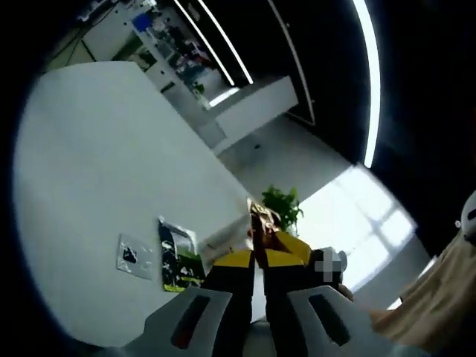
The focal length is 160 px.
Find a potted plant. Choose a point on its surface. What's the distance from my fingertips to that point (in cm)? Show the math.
Where the fingertips would meet: at (250, 244), depth: about 12.4 cm
Potted plant: at (283, 204), depth: about 110.0 cm
Ahead = object depth - fingertip depth = 110.0 - 12.4 = 97.6 cm
Right of the fingertips: about 21.3 cm
Down from the fingertips: about 9.8 cm
Distance = sqrt(ahead^2 + right^2 + down^2) = sqrt(97.6^2 + 21.3^2 + 9.8^2) = 100.4 cm
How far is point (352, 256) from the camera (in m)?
1.795
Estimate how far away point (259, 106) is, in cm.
267.0
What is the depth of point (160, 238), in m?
0.248
